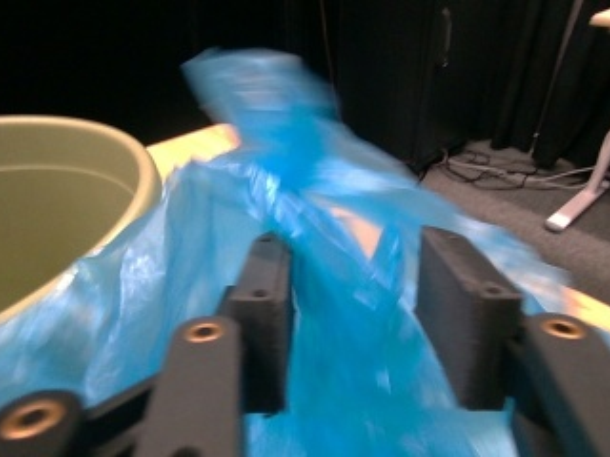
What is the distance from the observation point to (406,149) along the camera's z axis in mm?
1704

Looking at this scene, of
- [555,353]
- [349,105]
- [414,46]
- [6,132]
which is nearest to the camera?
[555,353]

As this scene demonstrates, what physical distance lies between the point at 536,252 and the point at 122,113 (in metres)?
1.51

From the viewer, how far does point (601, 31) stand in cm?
156.3

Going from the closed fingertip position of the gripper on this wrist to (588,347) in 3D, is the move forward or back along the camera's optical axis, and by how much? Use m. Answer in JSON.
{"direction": "back", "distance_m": 0.052}

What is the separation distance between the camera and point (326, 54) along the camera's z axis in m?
1.54

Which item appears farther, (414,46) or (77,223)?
(414,46)

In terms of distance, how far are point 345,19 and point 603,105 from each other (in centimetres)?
118.4

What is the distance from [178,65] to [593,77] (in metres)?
1.66

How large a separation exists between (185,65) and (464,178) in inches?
50.74

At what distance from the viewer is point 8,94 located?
1135 millimetres

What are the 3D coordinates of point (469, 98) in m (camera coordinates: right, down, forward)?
(0.763, -0.603, 1.883)

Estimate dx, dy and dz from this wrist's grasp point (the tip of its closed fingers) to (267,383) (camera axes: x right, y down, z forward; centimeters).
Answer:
(-1.9, 2.2, -3.7)

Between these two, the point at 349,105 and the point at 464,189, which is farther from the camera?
the point at 464,189

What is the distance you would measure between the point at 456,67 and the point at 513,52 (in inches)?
16.46

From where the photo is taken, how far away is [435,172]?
1.96m

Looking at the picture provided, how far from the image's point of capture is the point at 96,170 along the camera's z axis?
0.854ft

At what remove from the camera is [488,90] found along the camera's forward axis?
78.48 inches

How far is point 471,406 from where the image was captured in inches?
2.97

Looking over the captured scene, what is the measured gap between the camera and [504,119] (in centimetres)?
203.6

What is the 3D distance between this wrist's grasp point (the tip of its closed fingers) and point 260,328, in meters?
0.05

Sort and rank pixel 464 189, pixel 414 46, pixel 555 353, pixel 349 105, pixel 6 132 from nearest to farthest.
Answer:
pixel 555 353, pixel 6 132, pixel 414 46, pixel 349 105, pixel 464 189

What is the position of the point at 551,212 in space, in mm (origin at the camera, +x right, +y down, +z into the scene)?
(1017, -67, 1662)

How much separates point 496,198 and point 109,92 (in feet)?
5.05

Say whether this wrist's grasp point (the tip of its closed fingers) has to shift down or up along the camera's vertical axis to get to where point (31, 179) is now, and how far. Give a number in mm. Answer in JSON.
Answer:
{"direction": "up", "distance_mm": 38}

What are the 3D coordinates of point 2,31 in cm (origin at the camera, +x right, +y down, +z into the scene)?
(-76.6, -50.1, 107.2)

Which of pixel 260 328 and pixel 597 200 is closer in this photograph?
pixel 260 328
